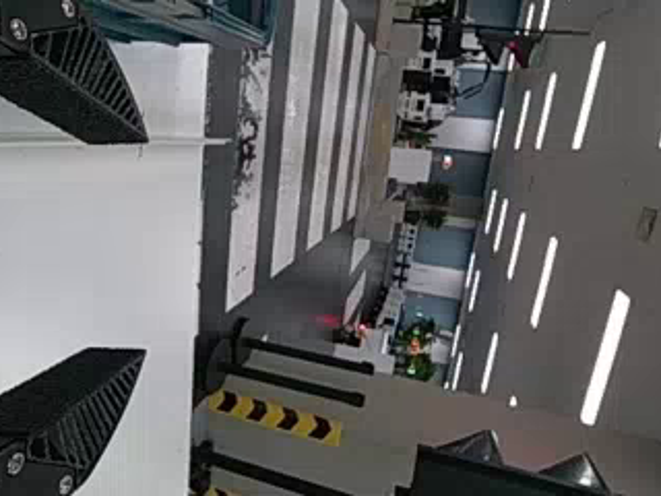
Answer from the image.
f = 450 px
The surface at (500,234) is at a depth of 395.4 inches.
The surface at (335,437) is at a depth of 97.0 inches.
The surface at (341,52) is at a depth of 166.1 inches.
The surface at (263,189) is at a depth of 113.4 inches.
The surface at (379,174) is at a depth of 284.0 inches.
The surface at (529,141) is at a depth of 341.5 inches.
